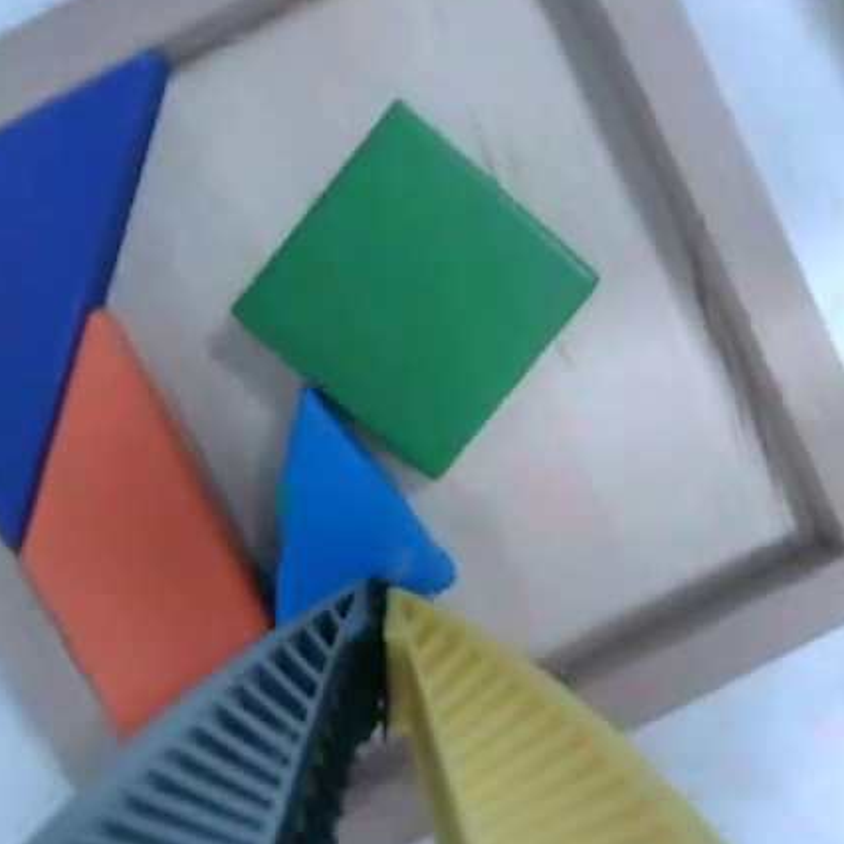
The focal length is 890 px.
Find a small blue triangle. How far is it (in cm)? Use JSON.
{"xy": [347, 526], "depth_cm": 12.0}
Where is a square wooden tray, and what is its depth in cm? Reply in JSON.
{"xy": [678, 506], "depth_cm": 13.1}
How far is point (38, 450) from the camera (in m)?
0.118
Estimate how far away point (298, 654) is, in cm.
10.6
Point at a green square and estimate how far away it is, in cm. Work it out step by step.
Position in the image: (419, 292)
Edge pixels: (311, 207), (519, 375)
Size in pixels = √((519 − 311)² + (375 − 207)²) = 267 px
Real size ≈ 3.5 cm
Distance = focal length × real size ÷ size in pixels = 890 × 3.5 ÷ 267 = 11.7 cm
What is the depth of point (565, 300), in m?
0.118
